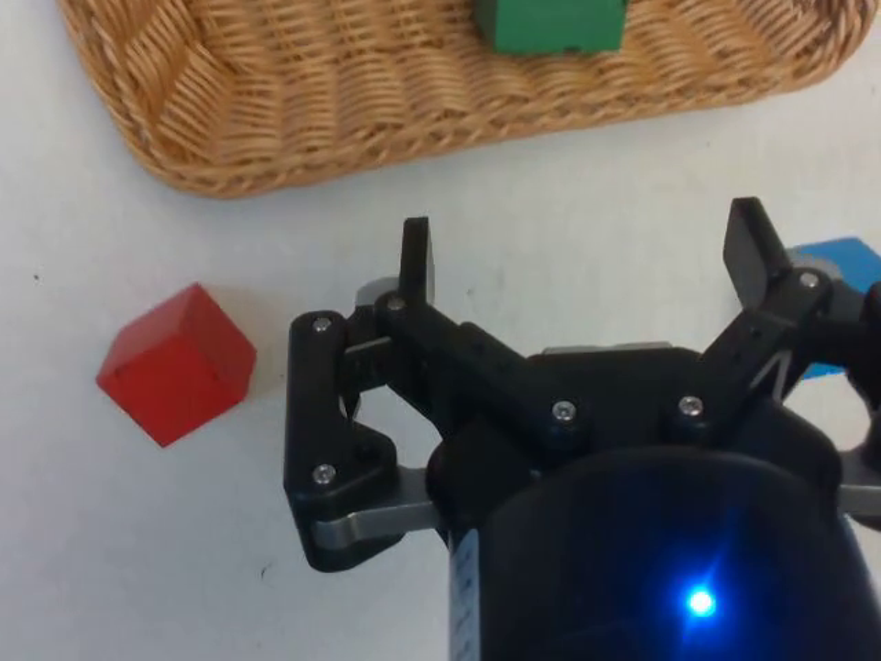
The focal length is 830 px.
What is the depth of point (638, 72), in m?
0.34
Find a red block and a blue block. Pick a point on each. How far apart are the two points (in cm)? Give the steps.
Red block: at (176, 364), depth ≈ 38.7 cm
Blue block: at (856, 262), depth ≈ 41.4 cm
Offset in the image plane ≈ 32.9 cm
Depth offset = 41.4 − 38.7 = 2.7 cm
Distance = √(offset in the image plane² + depth offset²) = √(32.9² + 2.7²) = 33.0 cm
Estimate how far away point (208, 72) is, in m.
0.35
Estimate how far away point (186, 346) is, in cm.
38.4
